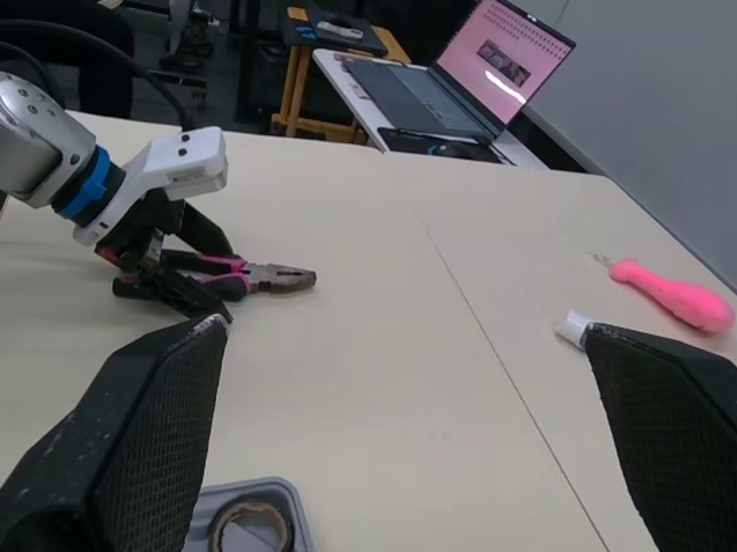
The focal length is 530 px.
The point at x=607, y=199 is farther from the camera than the point at x=626, y=273 by 18.8 cm.
The point at x=471, y=286 is farther from the camera than the point at x=125, y=187 by 15.9 cm.
As the crow flies, the point at x=125, y=187 to the point at x=471, y=286 is 31.3 cm.
The z-distance from the camera to the point at x=103, y=191 is 35.0 cm.
